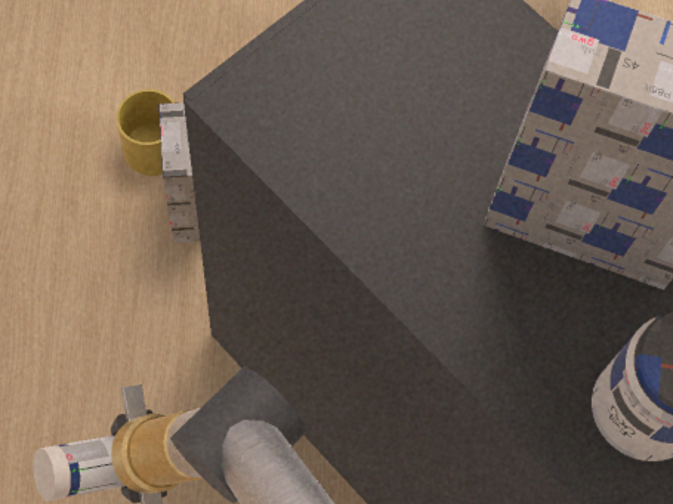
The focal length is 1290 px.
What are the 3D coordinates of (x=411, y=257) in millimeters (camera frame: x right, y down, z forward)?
(55, 4, 948)

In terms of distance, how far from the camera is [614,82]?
2.471 ft

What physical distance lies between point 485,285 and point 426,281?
43mm

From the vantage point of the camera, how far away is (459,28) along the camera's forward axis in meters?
1.02

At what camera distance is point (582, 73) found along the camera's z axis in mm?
754

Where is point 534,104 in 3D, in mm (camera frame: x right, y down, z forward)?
(120, -89, 789)

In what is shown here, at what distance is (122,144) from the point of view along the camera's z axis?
1.55 metres

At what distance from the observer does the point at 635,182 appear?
2.718 ft

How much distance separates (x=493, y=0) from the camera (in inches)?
40.77

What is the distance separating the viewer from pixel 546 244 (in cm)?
95.1

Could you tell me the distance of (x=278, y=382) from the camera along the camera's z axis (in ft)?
4.55

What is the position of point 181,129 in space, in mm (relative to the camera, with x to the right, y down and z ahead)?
(-170, -134, 1407)

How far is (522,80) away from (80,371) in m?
0.71

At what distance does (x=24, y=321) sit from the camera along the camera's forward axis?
1.51 m
